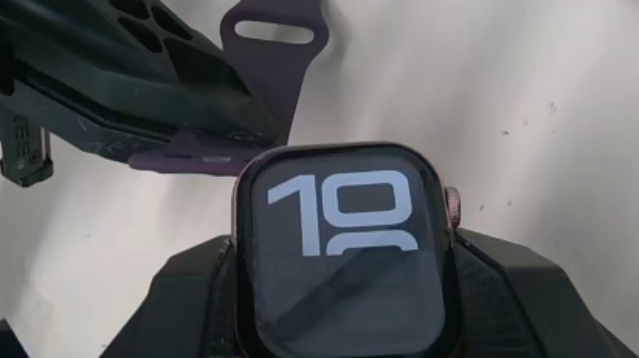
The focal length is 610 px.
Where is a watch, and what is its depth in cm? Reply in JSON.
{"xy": [348, 268], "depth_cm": 9.0}
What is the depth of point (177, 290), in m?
0.079
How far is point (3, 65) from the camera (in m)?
0.121
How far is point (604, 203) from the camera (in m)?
0.122
